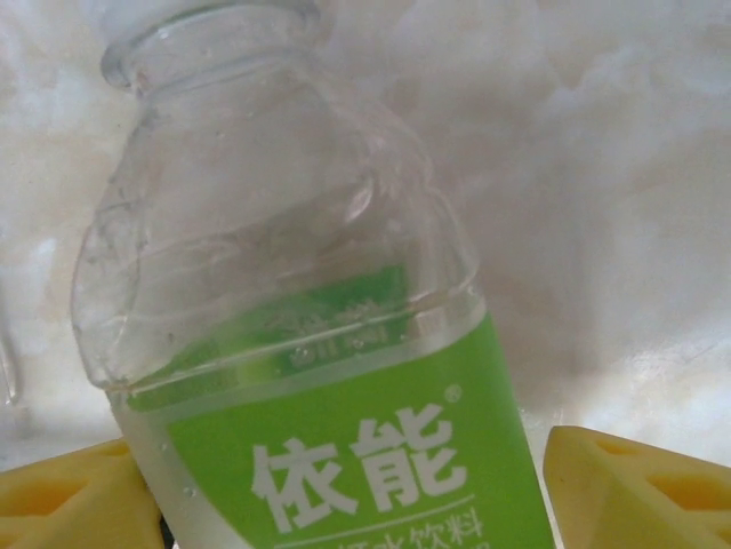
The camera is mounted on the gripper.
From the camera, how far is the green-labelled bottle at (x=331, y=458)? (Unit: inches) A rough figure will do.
2 inches
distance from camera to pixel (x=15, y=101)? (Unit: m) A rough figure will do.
0.10 meters
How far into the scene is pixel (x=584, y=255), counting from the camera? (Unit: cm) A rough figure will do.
10 centimeters
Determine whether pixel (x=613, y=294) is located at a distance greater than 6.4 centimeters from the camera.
Yes
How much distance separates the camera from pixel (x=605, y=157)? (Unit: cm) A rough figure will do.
10 centimeters
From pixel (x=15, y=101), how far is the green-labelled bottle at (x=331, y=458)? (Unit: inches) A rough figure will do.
4 inches
